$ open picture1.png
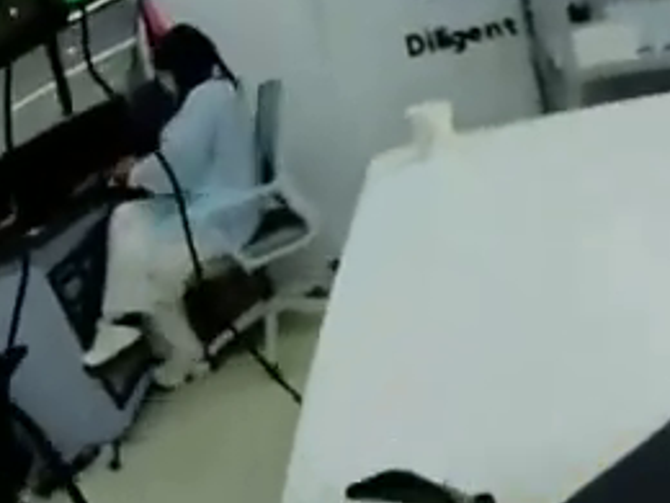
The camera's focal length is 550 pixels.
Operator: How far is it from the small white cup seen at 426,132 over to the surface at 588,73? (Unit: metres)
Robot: 1.36
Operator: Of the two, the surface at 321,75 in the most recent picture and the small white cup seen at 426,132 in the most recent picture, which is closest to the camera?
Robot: small white cup seen at 426,132 in the most recent picture
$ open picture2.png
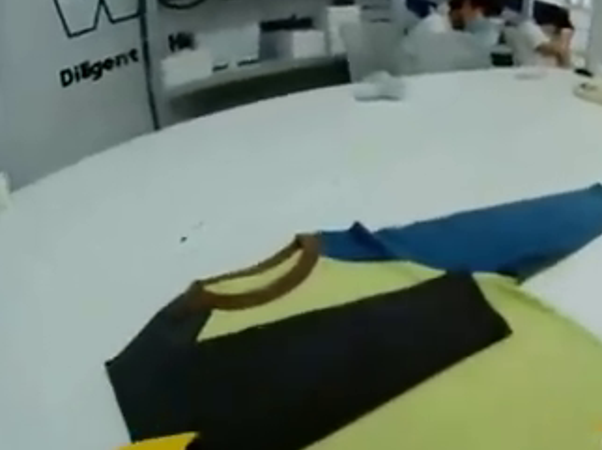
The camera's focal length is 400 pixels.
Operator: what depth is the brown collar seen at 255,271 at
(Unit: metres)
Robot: 0.39
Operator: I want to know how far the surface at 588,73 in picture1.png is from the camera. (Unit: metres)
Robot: 1.80
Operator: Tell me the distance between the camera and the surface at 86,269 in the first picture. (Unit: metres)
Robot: 1.79
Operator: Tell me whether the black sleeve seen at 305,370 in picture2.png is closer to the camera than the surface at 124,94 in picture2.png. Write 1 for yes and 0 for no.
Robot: 1
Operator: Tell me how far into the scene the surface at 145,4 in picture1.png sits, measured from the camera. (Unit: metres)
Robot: 2.13
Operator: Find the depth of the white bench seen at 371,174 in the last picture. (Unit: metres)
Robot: 0.56
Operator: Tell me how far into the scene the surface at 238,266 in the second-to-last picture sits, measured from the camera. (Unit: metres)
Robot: 1.99
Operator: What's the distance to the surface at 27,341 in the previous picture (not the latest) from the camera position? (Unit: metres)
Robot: 1.66
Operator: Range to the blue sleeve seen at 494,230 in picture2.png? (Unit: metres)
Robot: 0.40
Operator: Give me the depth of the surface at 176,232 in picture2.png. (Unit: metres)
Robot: 0.49
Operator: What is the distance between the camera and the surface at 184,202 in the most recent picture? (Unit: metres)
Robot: 0.56
